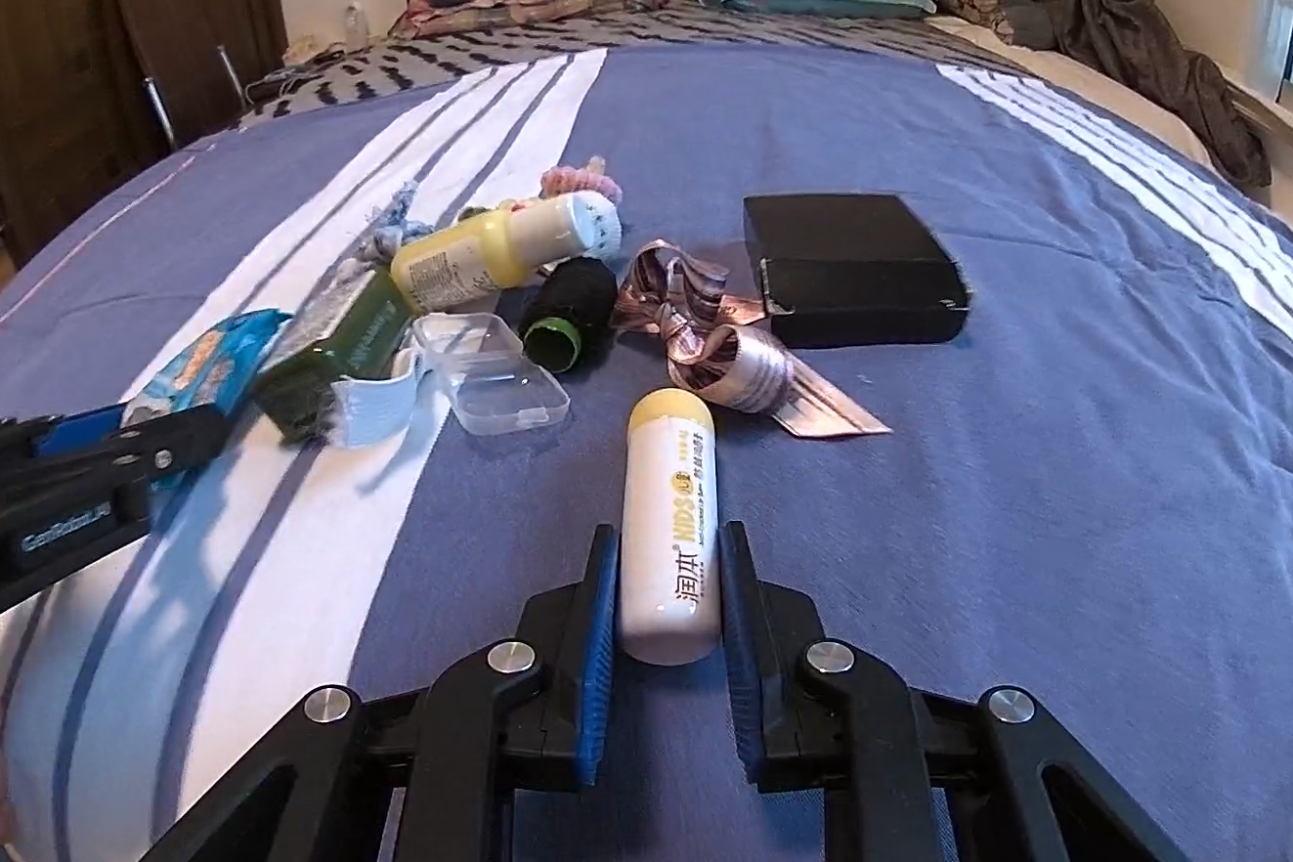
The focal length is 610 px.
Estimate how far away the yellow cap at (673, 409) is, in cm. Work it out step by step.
Physical size: about 1.8 cm
Endpoints: (632, 410), (708, 409)
Apparent size = sqrt((708 - 632)^2 + (410 - 409)^2) = 76 px
Distance = focal length * physical size / apparent size = 610 * 1.8 / 76 = 14.4 cm
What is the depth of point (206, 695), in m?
0.10
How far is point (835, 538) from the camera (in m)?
0.14
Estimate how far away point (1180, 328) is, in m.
0.21
